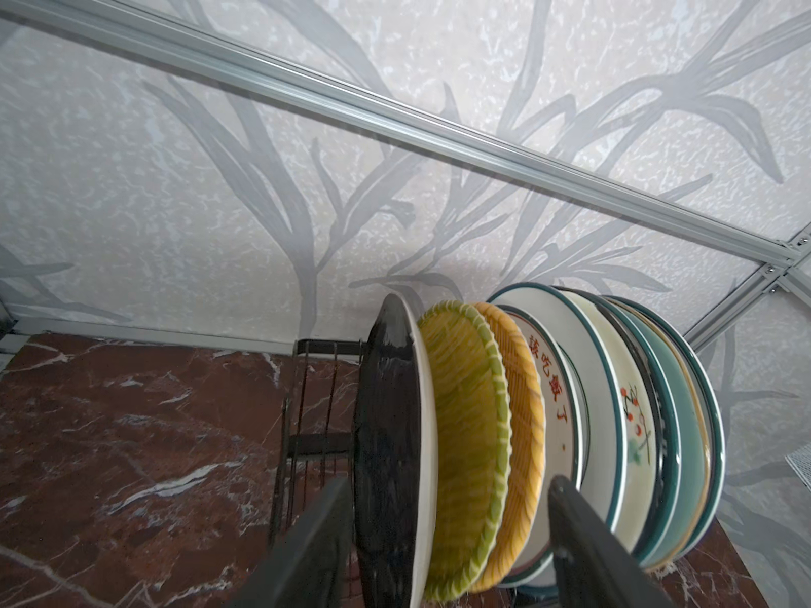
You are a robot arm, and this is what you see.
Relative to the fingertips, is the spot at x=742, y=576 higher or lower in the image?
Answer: lower
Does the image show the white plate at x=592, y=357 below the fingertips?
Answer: no
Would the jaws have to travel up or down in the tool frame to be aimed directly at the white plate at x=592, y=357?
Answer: down
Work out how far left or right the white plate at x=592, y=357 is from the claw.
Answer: 84 millimetres right
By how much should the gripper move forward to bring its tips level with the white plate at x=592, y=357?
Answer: about 105 millimetres
